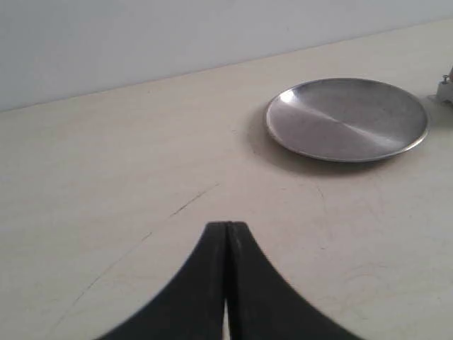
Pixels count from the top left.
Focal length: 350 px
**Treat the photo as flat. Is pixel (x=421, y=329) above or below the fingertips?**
Below

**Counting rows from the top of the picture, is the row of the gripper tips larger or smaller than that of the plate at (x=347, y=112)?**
Larger

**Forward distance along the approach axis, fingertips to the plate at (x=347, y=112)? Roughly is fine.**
14 in

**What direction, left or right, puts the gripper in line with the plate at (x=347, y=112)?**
Right

